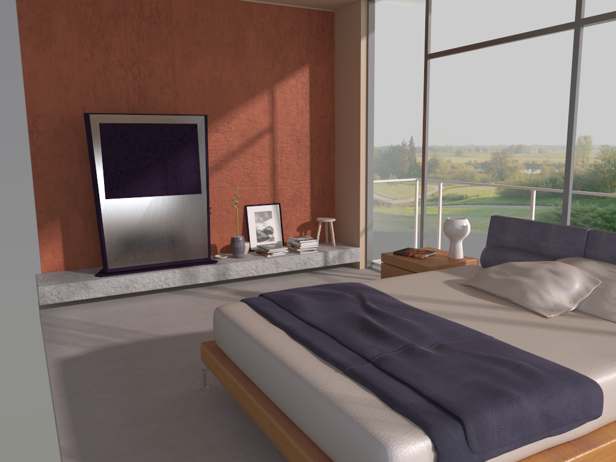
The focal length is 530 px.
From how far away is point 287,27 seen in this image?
6.32 meters

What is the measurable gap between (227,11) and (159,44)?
2.87 feet

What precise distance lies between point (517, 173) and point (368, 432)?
2209 centimetres

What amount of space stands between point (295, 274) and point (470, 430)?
460 cm

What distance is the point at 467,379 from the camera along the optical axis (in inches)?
84.2

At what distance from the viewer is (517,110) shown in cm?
2165

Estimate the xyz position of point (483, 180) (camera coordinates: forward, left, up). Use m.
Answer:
(22.34, -7.34, 2.10)

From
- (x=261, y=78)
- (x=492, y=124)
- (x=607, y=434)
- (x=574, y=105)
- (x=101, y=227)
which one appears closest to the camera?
(x=607, y=434)

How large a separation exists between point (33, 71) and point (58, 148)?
75cm

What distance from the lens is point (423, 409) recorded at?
1.95 m

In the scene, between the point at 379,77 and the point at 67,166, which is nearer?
the point at 67,166

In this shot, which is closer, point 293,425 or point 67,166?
point 293,425

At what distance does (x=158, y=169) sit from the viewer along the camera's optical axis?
17.8 ft

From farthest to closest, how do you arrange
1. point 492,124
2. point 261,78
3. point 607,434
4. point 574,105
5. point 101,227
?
point 492,124 > point 261,78 > point 101,227 > point 574,105 > point 607,434

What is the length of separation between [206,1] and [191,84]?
0.91 metres

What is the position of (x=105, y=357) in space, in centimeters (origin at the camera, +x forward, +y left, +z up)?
(394, 149, -94)

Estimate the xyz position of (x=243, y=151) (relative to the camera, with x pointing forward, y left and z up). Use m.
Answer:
(6.28, 0.76, 0.93)

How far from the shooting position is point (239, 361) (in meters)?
2.88

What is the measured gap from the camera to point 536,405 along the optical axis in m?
2.00

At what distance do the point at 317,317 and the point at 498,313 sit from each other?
1.04 metres

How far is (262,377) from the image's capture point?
8.51 feet

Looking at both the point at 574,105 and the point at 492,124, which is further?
the point at 492,124

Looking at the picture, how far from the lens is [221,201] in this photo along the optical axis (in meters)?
6.23
